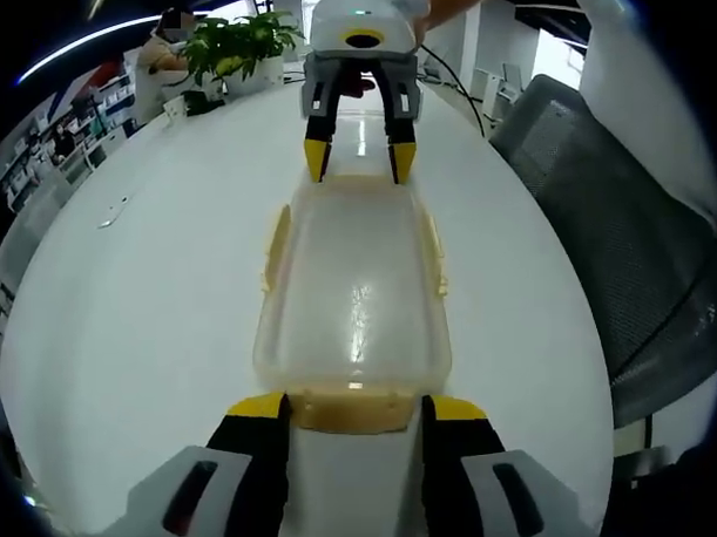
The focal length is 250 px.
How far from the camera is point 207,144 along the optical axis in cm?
32.9

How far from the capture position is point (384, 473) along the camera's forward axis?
0.10 meters

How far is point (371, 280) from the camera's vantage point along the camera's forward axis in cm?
15.8

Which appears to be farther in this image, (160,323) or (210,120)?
(210,120)

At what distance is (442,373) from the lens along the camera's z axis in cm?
12.6

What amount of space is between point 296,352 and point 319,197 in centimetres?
13.5

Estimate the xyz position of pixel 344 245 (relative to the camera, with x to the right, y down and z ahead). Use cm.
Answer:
(-1.0, -1.6, 17.9)

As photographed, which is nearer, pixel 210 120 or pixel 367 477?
pixel 367 477

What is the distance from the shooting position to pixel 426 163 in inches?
10.46

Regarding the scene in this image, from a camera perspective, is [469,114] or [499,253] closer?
[499,253]

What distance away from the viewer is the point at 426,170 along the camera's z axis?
255mm

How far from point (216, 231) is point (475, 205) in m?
0.25

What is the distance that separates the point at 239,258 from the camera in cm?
17.8

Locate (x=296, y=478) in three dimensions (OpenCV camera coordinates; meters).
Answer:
(-0.033, 0.109, 0.092)

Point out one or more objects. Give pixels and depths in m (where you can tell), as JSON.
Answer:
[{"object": "potted plant", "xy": [238, 45]}, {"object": "side latches", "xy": [434, 259], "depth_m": 0.173}, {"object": "white counter", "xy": [137, 308]}, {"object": "clear food container", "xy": [352, 299]}]

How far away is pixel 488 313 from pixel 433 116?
397 mm

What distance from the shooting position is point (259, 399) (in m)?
0.09

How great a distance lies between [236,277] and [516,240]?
0.24 m
